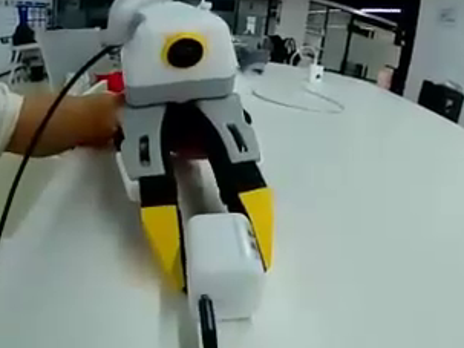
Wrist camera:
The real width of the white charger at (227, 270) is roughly 35 mm.
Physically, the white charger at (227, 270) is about 54 mm in length.
